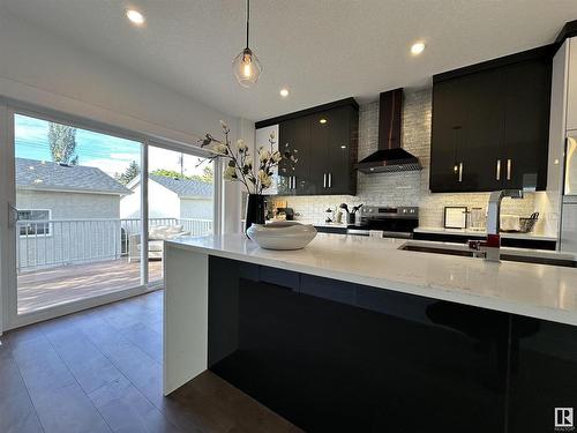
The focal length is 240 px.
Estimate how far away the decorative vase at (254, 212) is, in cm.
169.5
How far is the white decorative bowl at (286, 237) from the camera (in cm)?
123.3
